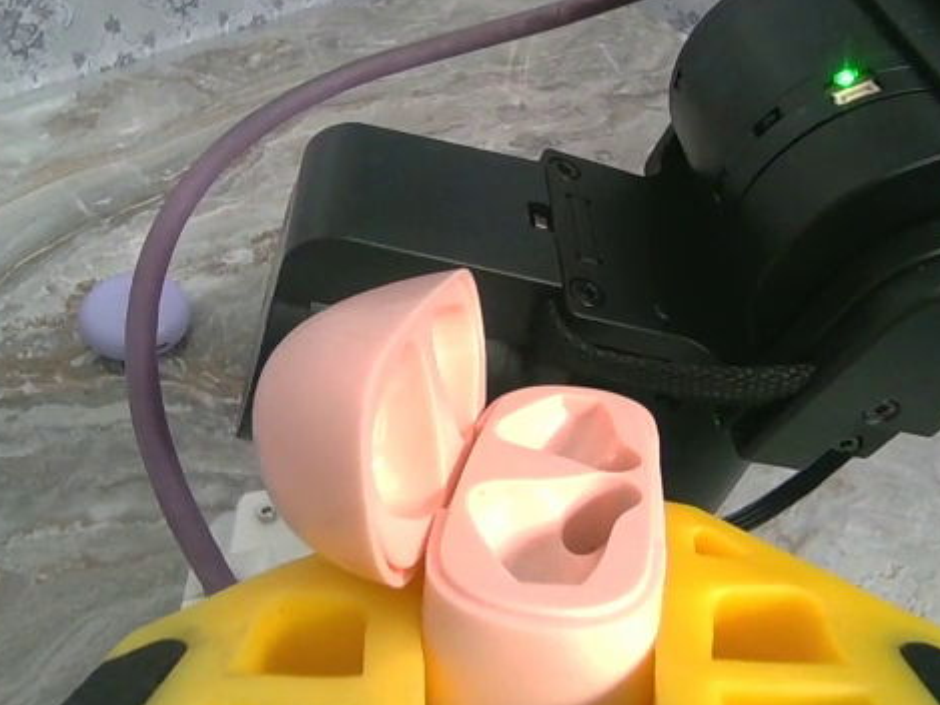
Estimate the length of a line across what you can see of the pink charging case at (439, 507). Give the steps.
Actual span ≈ 3.4 cm
Opposite edges: (277, 507), (662, 507)
Span in the image = 662 - 277 = 385 px
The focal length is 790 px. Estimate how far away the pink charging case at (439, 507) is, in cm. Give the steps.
Distance = focal length · actual span / span in the image = 790 · 3.4 / 385 = 7.0 cm
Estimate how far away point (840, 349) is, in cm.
12.5
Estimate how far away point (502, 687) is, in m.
0.059
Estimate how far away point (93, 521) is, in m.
0.319
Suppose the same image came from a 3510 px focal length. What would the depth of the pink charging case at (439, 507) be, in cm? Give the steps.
Distance = focal length · actual span / span in the image = 3510 · 3.4 / 385 = 31.0 cm
